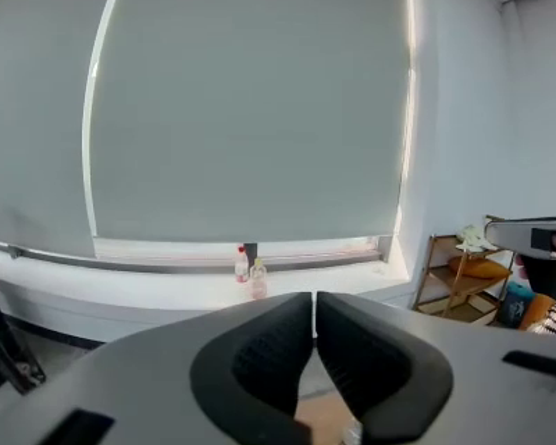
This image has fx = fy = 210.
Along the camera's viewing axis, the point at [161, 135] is 1009 millimeters out.
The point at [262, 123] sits 1057 millimeters from the camera.
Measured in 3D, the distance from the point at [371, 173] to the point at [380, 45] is 888 millimeters.
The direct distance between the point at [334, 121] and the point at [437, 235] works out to 1054 millimeters.
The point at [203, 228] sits 1185 millimeters from the camera.
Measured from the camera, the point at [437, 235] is 1205 millimeters away.
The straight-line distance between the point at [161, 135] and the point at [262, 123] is 538 millimeters.
